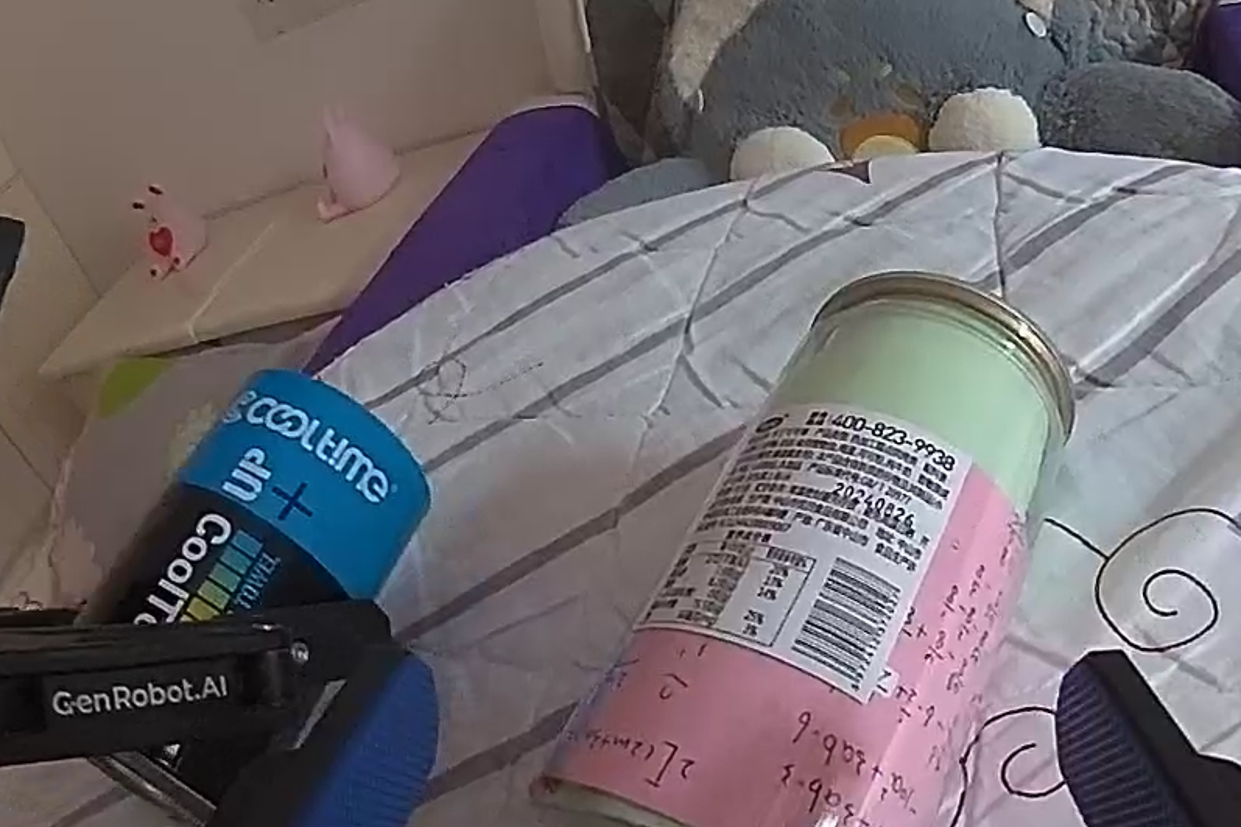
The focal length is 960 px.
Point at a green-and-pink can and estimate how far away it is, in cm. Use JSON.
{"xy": [763, 756], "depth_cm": 13.7}
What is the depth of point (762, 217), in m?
0.38
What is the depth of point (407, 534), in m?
0.24
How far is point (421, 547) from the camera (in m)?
0.29
